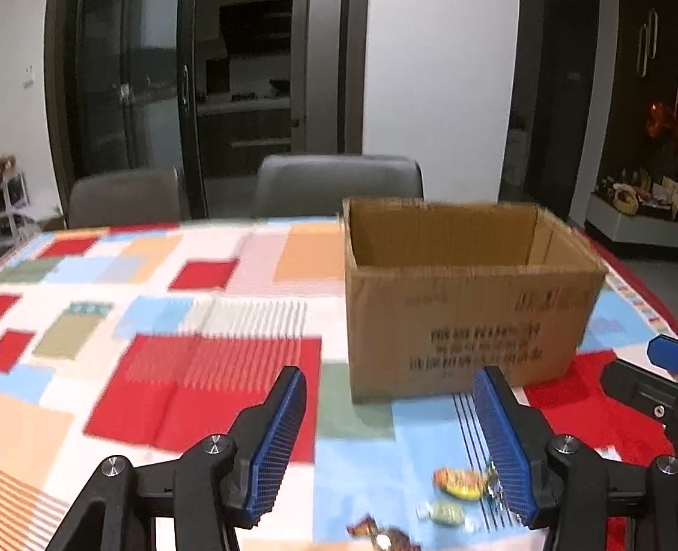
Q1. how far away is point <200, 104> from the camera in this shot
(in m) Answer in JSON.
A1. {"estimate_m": 3.374}

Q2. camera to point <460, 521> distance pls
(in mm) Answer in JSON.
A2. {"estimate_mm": 222}

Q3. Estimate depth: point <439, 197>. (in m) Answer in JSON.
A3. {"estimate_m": 1.487}

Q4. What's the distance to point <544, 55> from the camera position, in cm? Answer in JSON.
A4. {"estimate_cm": 261.3}

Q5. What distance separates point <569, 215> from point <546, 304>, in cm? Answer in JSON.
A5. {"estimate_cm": 283.2}

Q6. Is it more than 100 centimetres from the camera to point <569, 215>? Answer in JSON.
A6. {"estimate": true}

